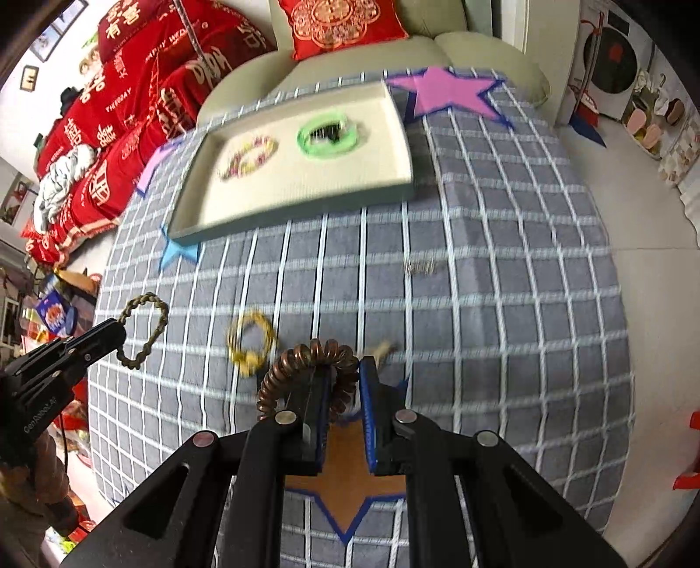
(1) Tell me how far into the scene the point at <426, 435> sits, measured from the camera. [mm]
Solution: 67 millimetres
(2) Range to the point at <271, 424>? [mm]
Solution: 71 millimetres
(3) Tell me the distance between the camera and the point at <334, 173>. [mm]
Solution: 275 millimetres
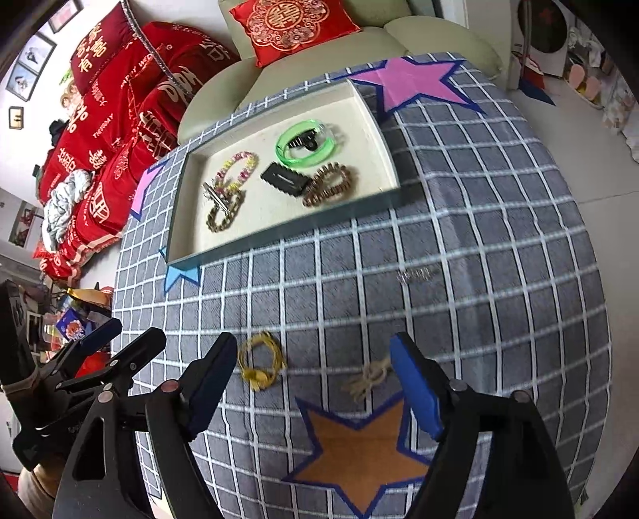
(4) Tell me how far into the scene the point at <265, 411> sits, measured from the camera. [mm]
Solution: 216 millimetres
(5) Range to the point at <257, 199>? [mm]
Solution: 288 millimetres
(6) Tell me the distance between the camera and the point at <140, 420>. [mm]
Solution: 62 millimetres
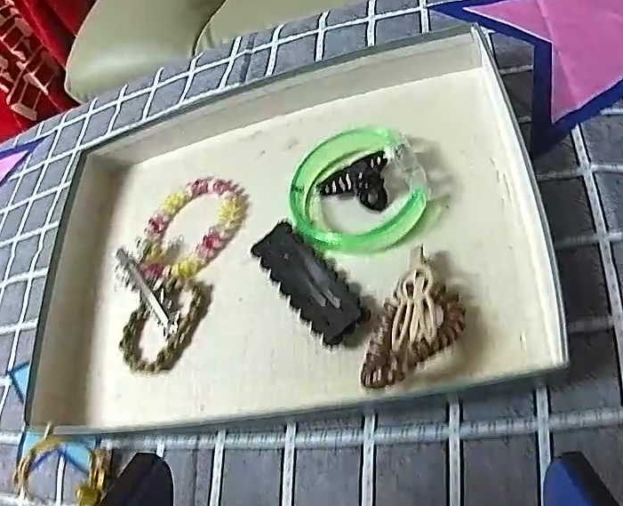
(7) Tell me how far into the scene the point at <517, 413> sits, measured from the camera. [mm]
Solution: 216 millimetres
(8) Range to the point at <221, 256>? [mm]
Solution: 316 millimetres
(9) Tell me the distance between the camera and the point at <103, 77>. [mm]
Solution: 692 millimetres
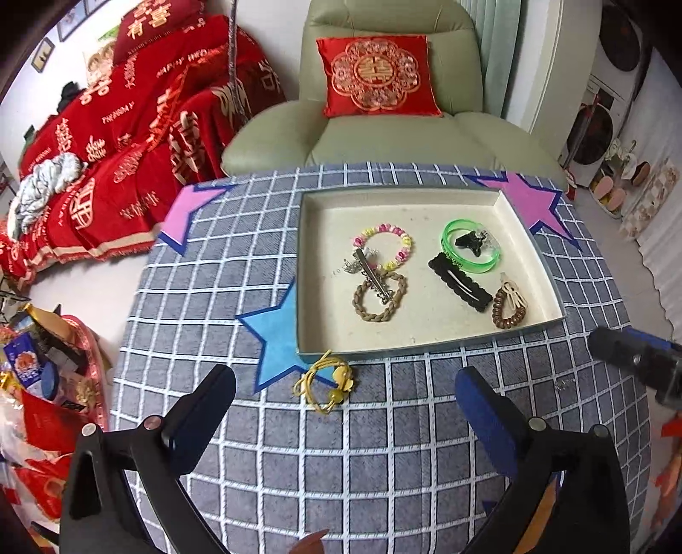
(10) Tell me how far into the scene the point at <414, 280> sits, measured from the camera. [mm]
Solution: 195 millimetres
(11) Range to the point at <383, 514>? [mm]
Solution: 113 millimetres
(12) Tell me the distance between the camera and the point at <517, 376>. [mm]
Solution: 151 millimetres
